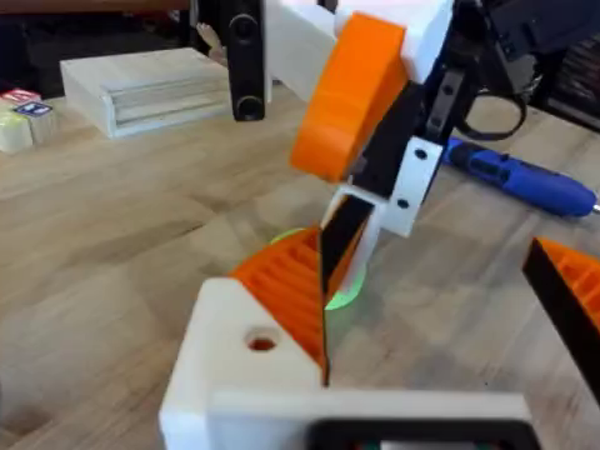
Prompt: How far from the camera would you say the surface at (388, 65) is? Reply in plain English.
Response: Close to 0.15m.

Prompt: Is it more than 0.06m from the camera to the surface at (323, 398)?
Response: Yes.

Prompt: Estimate depth: the surface at (458, 360). Reply in plain English.
Response: That's 0.35m.

Prompt: Roughly how much farther back than the surface at (121, 109) is the surface at (509, 128)? Reply in plain English.
Response: 0.21m, approximately.

Prompt: The surface at (354, 209) nearer to the lens than the surface at (105, 334)?
Response: Yes.

Prompt: Measure the straight-line distance from the surface at (354, 209) to the surface at (105, 334). Reply in plain English.
Response: It's about 0.20m.

